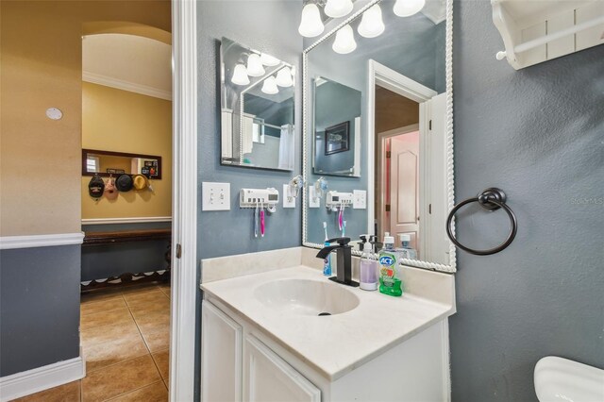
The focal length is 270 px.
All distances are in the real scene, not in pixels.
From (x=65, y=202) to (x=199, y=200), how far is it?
46.3 inches

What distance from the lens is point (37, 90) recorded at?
62.4 inches

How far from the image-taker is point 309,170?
1.47 metres

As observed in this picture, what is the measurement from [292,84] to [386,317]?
1206 mm

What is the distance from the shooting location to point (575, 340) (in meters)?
0.65

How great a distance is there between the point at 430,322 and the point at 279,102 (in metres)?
1.19

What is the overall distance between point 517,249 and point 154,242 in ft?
12.8

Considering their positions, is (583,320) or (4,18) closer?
(583,320)

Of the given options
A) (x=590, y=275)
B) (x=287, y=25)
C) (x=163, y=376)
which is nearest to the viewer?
(x=590, y=275)

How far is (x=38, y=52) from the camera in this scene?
159cm

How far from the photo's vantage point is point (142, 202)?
351 cm

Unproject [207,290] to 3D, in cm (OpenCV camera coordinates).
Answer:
(-38, 36, 108)

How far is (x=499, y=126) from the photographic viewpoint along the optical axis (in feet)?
2.56

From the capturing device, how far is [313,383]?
1.95 ft

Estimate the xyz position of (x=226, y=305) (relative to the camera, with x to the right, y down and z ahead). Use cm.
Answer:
(-27, 37, 94)

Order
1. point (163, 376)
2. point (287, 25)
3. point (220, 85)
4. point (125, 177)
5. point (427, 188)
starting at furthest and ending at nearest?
1. point (125, 177)
2. point (163, 376)
3. point (287, 25)
4. point (220, 85)
5. point (427, 188)

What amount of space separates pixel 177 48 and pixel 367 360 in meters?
1.32

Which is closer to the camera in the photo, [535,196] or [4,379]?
[535,196]

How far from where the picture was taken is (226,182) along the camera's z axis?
3.98 feet

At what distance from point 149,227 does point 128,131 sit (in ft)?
4.20

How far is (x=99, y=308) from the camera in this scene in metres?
2.74

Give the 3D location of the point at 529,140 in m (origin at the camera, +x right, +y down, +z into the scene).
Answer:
(0.62, -0.17, 0.73)

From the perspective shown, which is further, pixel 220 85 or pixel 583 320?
pixel 220 85
